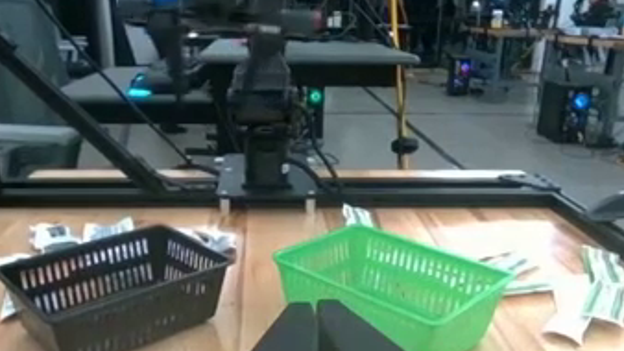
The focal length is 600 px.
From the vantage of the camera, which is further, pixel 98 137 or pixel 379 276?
pixel 98 137

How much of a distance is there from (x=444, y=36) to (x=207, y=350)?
4199 mm

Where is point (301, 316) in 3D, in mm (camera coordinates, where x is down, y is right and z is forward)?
(23, -2, 95)

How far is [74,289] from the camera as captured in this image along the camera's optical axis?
0.48 metres

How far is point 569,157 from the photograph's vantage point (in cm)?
391.0

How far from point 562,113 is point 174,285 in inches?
161.79

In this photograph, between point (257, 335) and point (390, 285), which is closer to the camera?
point (257, 335)

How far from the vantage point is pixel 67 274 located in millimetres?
475

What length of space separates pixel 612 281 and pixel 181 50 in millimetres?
448

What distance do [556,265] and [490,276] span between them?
0.604 ft

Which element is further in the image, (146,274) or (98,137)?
(98,137)

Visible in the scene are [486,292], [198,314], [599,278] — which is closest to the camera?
[486,292]

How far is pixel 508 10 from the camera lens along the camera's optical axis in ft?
13.73

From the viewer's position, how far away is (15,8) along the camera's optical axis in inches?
56.89

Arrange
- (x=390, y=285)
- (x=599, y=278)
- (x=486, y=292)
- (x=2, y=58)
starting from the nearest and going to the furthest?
(x=486, y=292) → (x=390, y=285) → (x=599, y=278) → (x=2, y=58)

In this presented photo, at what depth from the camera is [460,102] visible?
15.665 feet

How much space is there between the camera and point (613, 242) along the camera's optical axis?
2.165ft

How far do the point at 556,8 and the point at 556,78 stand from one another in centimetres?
45.1

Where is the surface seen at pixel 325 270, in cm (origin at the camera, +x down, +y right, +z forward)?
(8.2, 1.1, 51.4)

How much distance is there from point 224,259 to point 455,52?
4197 mm

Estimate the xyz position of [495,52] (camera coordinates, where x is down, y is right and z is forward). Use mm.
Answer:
(-852, 1277, 4408)

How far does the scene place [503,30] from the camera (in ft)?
13.49

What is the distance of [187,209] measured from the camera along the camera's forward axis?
74.3cm
